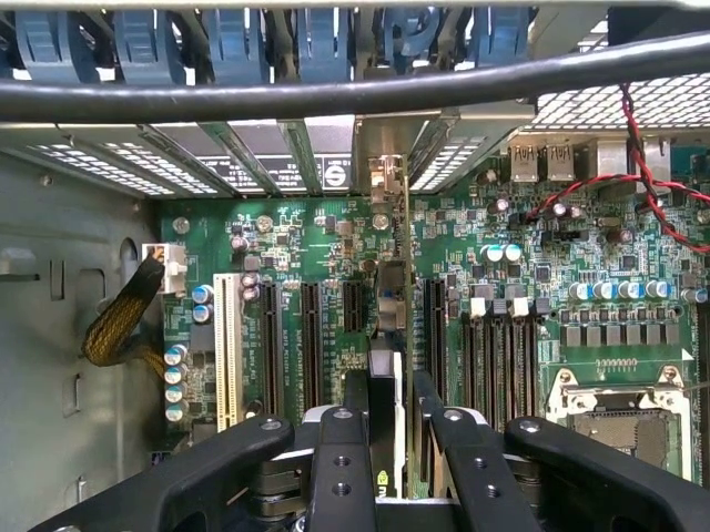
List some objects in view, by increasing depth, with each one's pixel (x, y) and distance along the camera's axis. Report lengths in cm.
- blue plastic clip: [52, 47]; 9.5 cm
- blue plastic clip: [148, 51]; 9.6 cm
- blue plastic clip: [237, 52]; 9.8 cm
- blue plastic clip: [498, 37]; 9.8 cm
- blue plastic clip: [323, 54]; 9.9 cm
- blue plastic clip: [418, 28]; 10.3 cm
- braided cable bundle: [108, 341]; 15.2 cm
- green motherboard: [588, 321]; 22.4 cm

